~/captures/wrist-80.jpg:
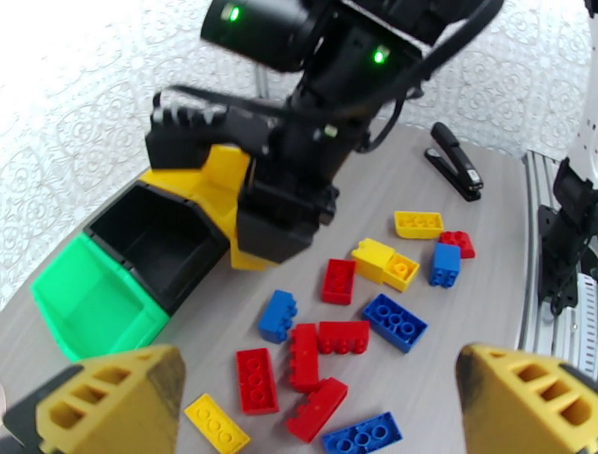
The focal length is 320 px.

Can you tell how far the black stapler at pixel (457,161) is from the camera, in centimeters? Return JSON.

{"result_cm": 45.9}

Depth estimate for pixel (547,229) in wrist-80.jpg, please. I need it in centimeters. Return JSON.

{"result_cm": 37.8}

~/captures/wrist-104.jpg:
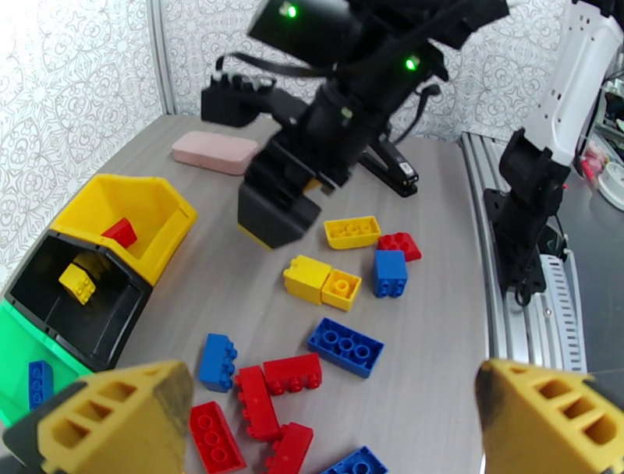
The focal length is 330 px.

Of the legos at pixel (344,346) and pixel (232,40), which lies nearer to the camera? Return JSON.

{"result": "legos at pixel (344,346)"}

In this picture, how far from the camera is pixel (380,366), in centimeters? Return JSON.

{"result_cm": 28.6}

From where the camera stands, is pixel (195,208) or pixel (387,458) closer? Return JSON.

{"result": "pixel (387,458)"}

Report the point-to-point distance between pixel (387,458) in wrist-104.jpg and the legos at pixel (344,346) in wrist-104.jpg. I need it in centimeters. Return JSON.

{"result_cm": 11.6}

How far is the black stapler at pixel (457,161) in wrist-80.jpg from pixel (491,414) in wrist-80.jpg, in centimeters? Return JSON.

{"result_cm": 45.9}

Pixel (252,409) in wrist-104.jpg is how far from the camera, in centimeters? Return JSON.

{"result_cm": 22.4}

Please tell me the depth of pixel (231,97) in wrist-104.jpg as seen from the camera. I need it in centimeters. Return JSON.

{"result_cm": 23.6}

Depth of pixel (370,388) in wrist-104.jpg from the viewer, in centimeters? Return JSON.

{"result_cm": 26.9}

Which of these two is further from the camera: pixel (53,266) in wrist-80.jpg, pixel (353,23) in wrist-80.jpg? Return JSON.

{"result": "pixel (53,266) in wrist-80.jpg"}

